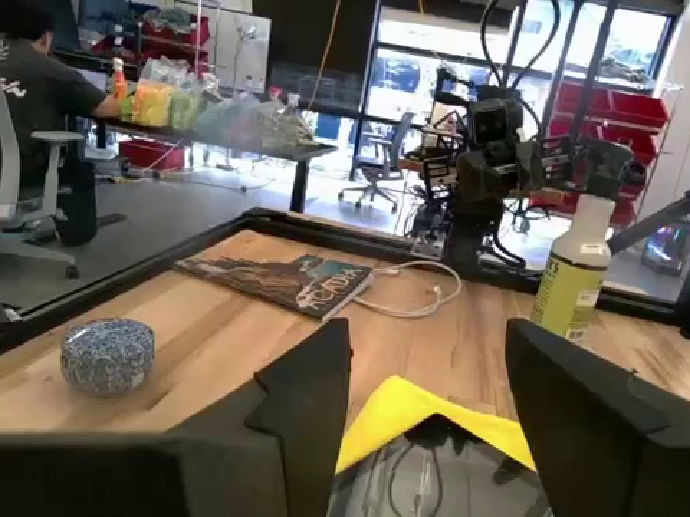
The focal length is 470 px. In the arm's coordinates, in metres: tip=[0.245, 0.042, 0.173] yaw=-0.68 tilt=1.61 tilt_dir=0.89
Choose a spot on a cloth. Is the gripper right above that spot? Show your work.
Cloth: at (421, 410)
Where the gripper would land: below the image
Error right in the image ≈ 0.047 m
Error up in the image ≈ 0.223 m
Image right, in the arm's axes = (cos(yaw), sin(yaw)) = (cos(-0.68), sin(-0.68)) = (0.778, -0.629)
Image up, in the arm's axes = (-sin(yaw), cos(yaw)) = (0.629, 0.778)
Move = error right * image right + error up * image up = 0.047 * (0.778, -0.629) + 0.223 * (0.629, 0.778) = (0.177, 0.144) m
New position = tip + move = (0.245, 0.042) + (0.177, 0.144) = (0.422, 0.186) m
Length of the move = sqrt(0.177^2 + 0.144^2) = 0.228 m
Lined up (within 0.02 m)? 0.228 >= 0.02, so no
